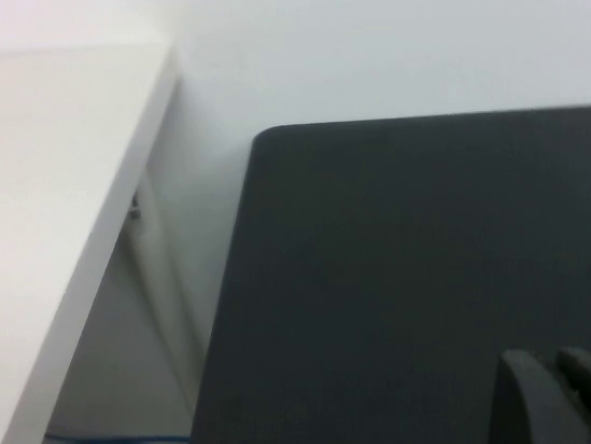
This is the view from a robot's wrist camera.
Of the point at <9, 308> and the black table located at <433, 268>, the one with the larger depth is the black table located at <433, 268>.
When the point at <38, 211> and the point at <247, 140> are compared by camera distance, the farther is the point at <247, 140>.
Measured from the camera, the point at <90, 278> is 448 mm away.
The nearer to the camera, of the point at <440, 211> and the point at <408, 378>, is the point at <408, 378>.
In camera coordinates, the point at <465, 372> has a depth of 410 mm.
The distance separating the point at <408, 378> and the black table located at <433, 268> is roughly 103 mm.
